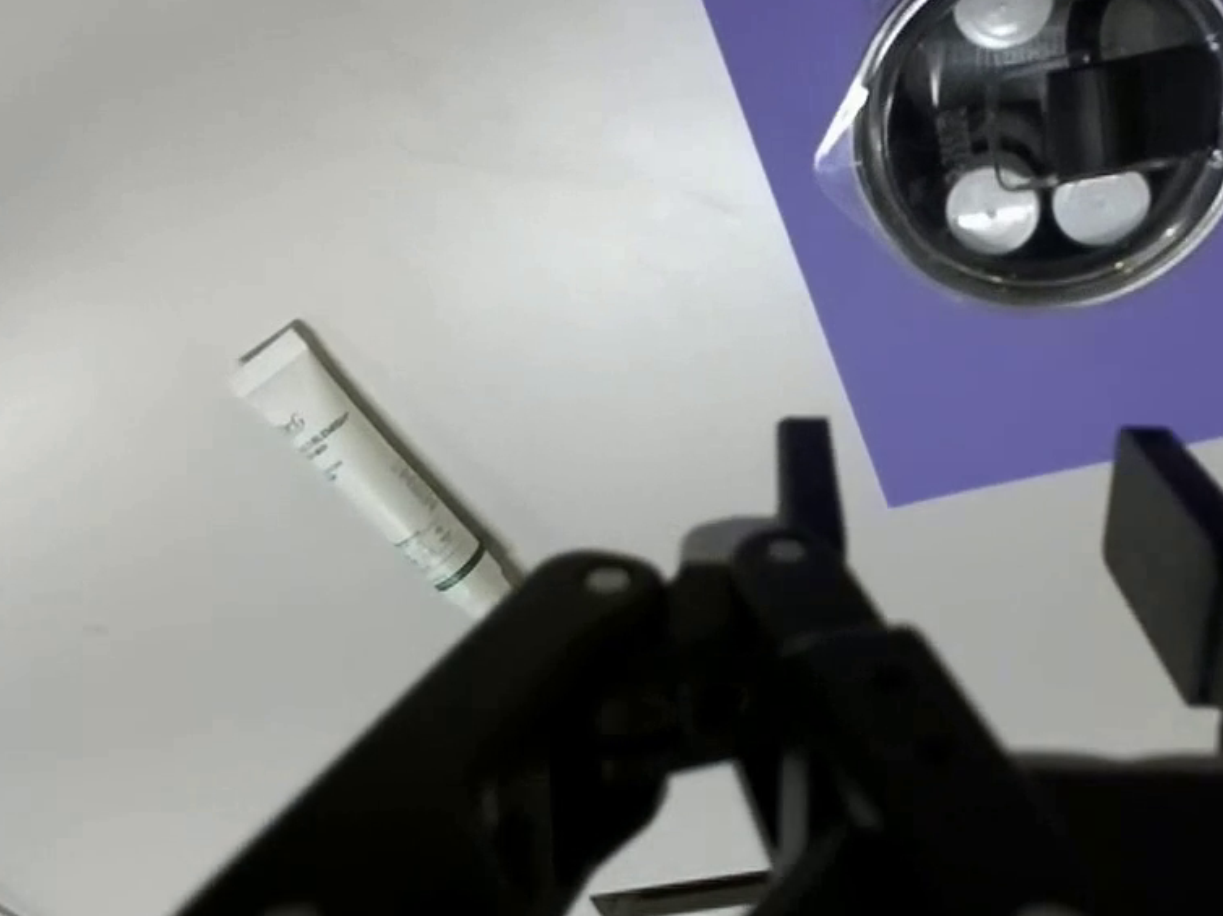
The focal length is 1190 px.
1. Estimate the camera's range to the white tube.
Roughly 419 millimetres
